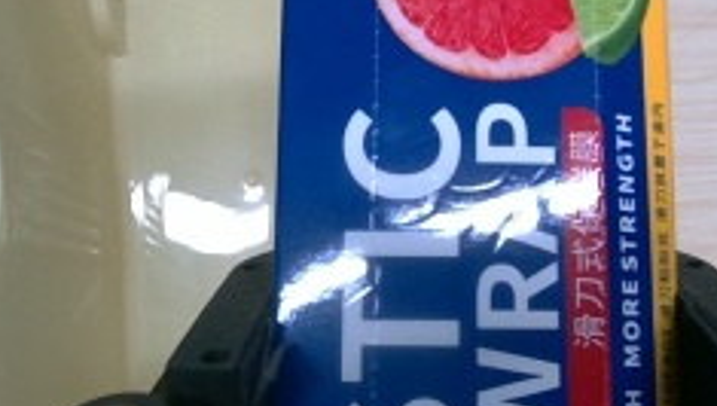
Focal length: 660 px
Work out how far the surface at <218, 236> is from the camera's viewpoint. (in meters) 0.360
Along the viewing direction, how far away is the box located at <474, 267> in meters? 0.084
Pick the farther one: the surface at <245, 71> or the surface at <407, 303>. surface at <245, 71>
